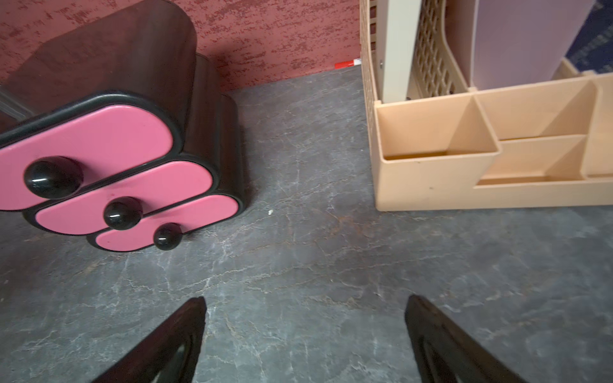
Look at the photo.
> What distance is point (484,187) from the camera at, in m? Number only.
0.192
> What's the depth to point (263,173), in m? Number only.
0.323
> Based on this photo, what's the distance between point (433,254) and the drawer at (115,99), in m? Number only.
0.297
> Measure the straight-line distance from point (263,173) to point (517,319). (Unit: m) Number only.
0.303
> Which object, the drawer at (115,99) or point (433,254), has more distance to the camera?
point (433,254)
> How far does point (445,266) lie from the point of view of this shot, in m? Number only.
0.210
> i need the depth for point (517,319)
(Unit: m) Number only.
0.179
